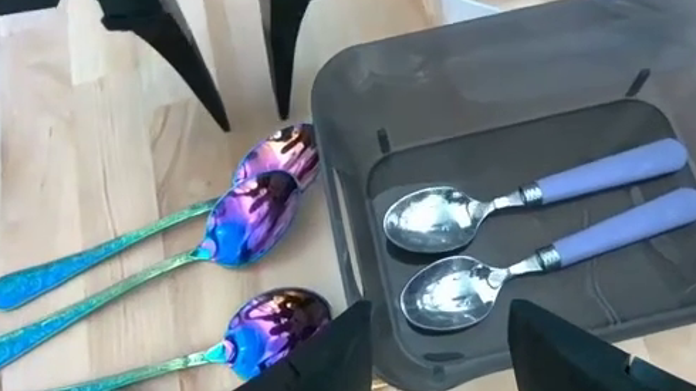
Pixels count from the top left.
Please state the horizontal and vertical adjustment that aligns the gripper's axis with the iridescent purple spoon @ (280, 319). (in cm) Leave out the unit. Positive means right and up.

(-7, -6)

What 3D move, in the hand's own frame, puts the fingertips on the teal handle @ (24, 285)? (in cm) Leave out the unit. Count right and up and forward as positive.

(-22, -6, 13)

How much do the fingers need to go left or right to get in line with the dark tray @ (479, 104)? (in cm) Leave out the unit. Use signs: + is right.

3

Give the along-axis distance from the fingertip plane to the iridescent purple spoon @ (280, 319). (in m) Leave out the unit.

0.09

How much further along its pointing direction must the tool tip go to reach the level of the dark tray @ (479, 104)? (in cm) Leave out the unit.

16

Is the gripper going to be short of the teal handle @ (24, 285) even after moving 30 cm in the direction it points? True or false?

False.

